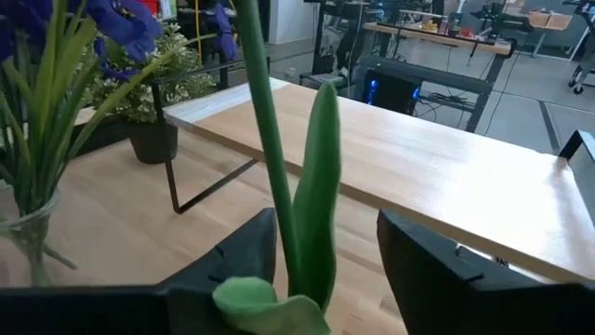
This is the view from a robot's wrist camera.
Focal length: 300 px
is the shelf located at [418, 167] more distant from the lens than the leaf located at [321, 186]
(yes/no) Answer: Yes.
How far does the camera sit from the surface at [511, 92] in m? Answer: Approximately 4.086 m.
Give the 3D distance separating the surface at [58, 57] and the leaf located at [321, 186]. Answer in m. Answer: Best guess: 0.167 m.
